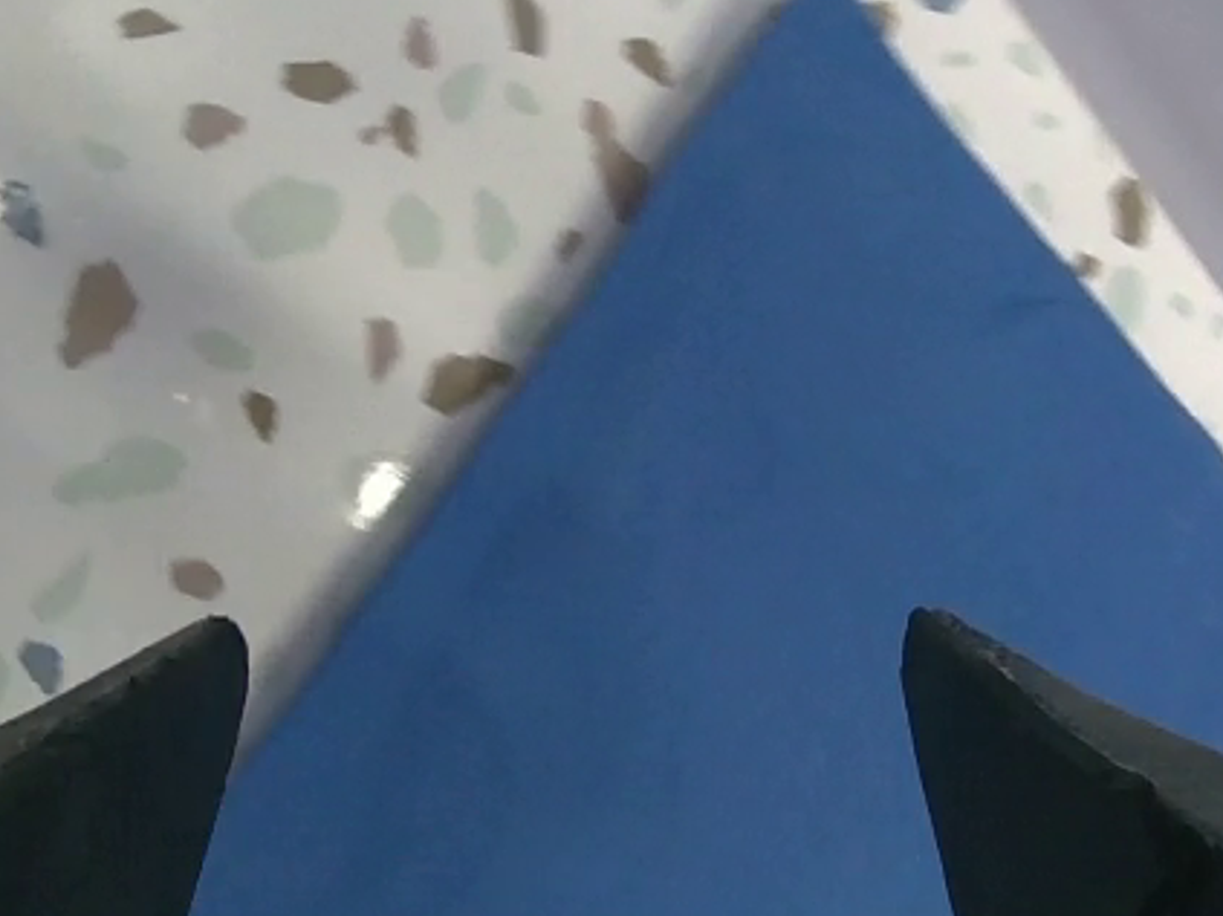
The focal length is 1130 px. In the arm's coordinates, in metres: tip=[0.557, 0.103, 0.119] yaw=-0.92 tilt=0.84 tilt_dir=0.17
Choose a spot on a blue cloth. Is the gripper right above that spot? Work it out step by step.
Blue cloth: at (576, 856)
Going straight down, the gripper lands at: (369, 509)
Offset right in the picture ~ 0.048 m
Offset up in the picture ~ -0.088 m
Picture right, in the arm's axes = (cos(yaw), sin(yaw)) = (cos(-0.92), sin(-0.92)) = (0.606, -0.796)
Picture up, in the arm's axes = (-sin(yaw), cos(yaw)) = (0.796, 0.606)
Move = offset right * picture right + offset up * picture up = 0.048 * (0.606, -0.796) + (-0.088) * (0.796, 0.606) = (-0.041, -0.092) m
New position = tip + move = (0.557, 0.103) + (-0.041, -0.092) = (0.516, 0.011) m
Distance to move = sqrt((-0.041)**2 + (-0.092)**2) = 0.101 m
Lined up (within 0.02 m)? 0.101 >= 0.02, so no
